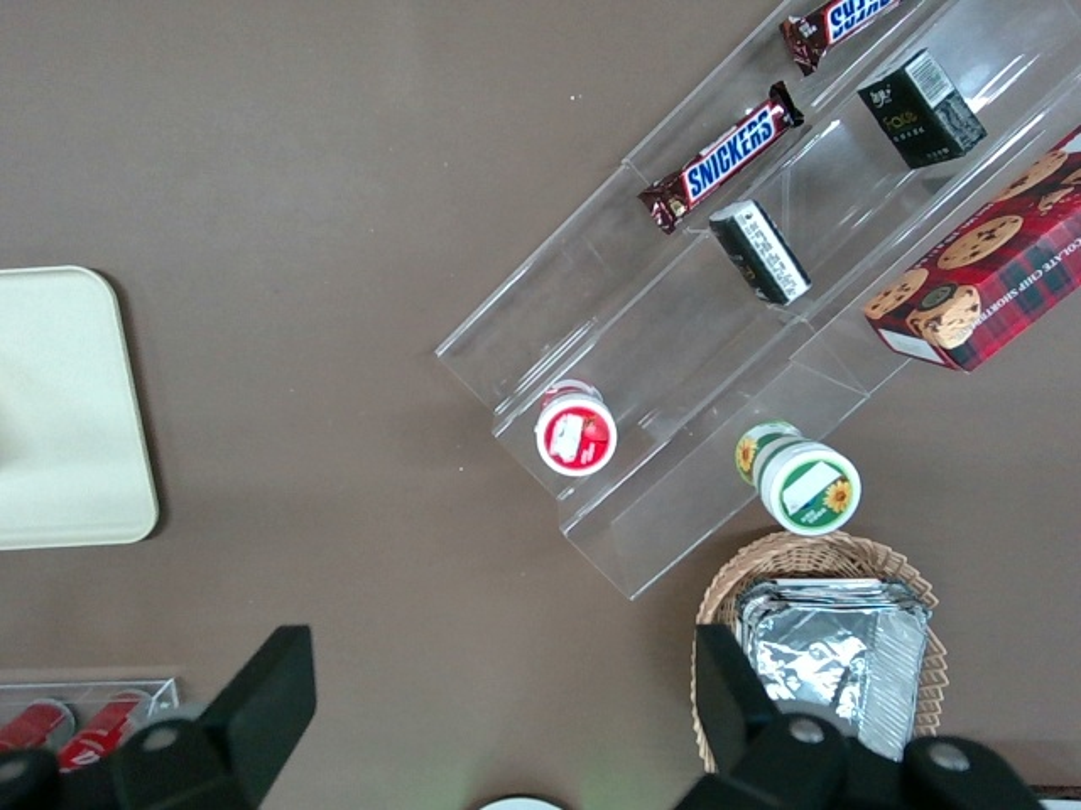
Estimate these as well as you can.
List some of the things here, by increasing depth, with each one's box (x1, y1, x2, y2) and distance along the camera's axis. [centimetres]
1. white green cylindrical container: [735, 422, 861, 537]; 37.4 cm
2. small black box: [709, 201, 811, 305]; 40.9 cm
3. white red round container: [535, 380, 618, 478]; 41.1 cm
4. brown chocolate bar: [638, 83, 804, 233]; 48.8 cm
5. silver foil package: [738, 579, 931, 759]; 58.6 cm
6. clear plastic bin: [437, 0, 941, 410]; 58.9 cm
7. clear plastic tray: [439, 0, 1081, 597]; 60.0 cm
8. woven wicker basket: [691, 532, 948, 773]; 62.6 cm

